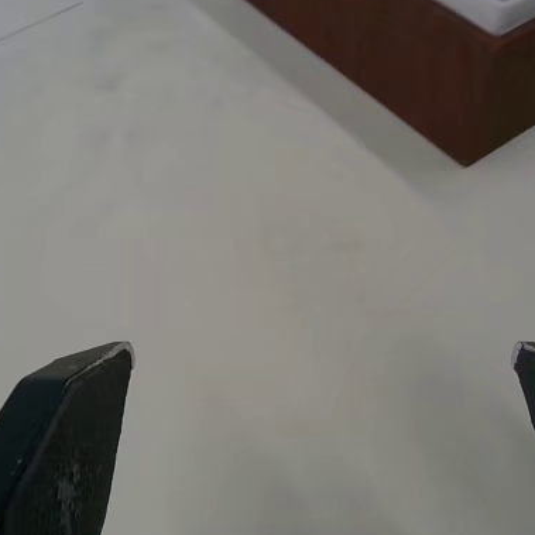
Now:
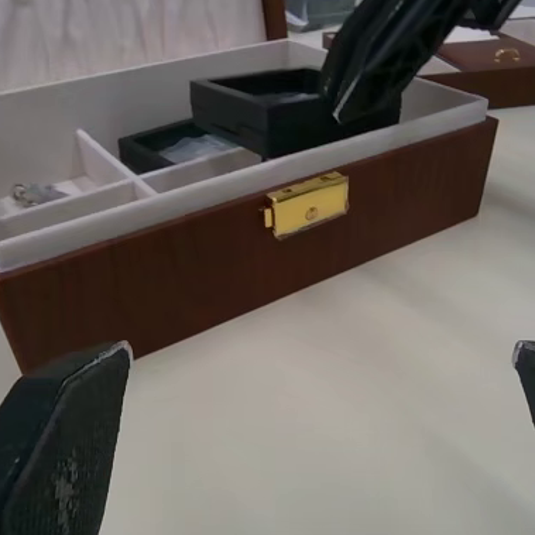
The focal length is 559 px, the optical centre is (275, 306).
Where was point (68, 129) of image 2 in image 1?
out of view
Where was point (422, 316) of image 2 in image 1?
out of view
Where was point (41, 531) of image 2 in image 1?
on the gripper
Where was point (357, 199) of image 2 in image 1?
out of view
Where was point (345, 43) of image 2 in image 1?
out of view
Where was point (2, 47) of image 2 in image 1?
out of view
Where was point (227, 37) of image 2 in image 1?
out of view
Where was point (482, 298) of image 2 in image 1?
out of view
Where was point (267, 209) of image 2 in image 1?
out of view
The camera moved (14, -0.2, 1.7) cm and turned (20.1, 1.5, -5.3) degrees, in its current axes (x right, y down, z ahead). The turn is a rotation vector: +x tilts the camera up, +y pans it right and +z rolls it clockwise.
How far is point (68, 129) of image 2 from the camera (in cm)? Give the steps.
Match in image 1: out of view, so can't triangulate
Depth ≈ 30.7 cm
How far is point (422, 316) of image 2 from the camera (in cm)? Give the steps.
Match in image 1: out of view, so can't triangulate
Depth ≈ 22.1 cm
